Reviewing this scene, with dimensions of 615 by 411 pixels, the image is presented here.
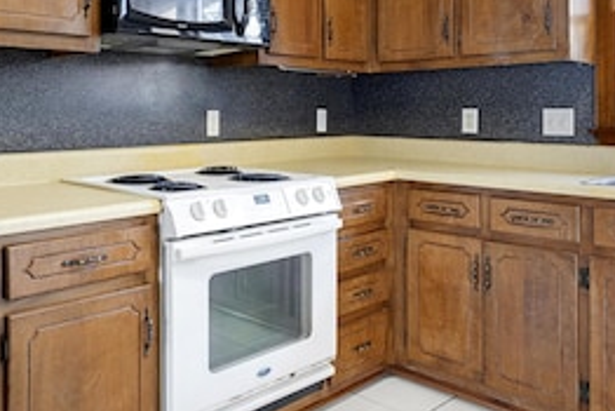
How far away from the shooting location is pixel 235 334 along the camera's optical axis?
7.18 feet

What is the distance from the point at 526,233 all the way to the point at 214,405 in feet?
4.40

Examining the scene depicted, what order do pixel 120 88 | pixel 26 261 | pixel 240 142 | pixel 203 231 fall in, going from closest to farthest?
pixel 26 261 < pixel 203 231 < pixel 120 88 < pixel 240 142

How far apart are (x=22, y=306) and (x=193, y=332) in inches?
22.7

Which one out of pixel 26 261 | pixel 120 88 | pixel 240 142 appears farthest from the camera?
pixel 240 142

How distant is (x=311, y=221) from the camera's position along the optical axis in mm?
2340

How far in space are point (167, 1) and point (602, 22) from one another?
1.93 metres

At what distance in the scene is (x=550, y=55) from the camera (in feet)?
9.01

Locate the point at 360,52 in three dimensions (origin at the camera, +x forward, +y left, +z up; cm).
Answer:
(313, -24, 77)

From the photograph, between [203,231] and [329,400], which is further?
[329,400]

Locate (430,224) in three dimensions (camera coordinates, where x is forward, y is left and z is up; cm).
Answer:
(285, -49, -5)

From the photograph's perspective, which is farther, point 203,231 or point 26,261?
point 203,231

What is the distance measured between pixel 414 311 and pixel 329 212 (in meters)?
0.76

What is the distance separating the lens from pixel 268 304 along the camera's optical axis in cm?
235

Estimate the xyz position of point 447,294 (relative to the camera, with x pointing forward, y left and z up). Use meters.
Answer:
(2.85, -0.54, -0.34)

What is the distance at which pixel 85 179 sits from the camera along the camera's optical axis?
2.16 m

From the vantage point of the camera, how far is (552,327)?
262cm

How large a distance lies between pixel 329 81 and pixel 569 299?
1563 millimetres

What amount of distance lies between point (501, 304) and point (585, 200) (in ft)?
1.74

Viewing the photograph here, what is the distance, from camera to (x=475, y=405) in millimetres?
2834

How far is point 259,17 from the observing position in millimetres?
2426

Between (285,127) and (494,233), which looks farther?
(285,127)

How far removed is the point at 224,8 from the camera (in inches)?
89.2
